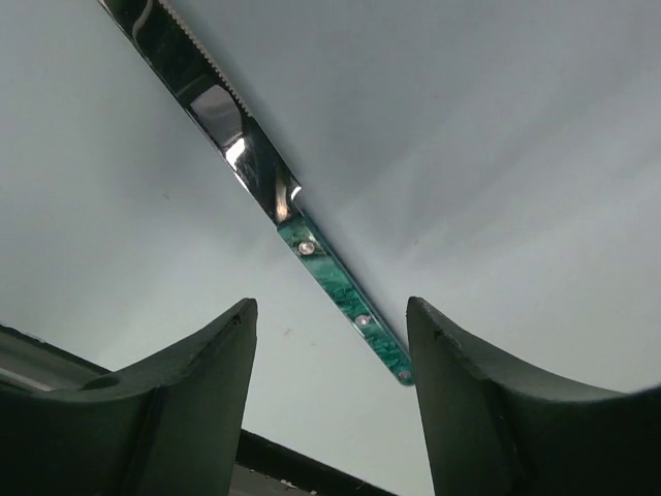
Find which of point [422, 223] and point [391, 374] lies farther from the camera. point [391, 374]
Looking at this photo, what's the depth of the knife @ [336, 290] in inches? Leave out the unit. 6.8
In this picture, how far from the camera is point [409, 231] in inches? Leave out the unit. 6.3
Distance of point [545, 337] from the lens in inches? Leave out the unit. 7.9
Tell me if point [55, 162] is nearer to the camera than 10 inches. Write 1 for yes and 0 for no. 1
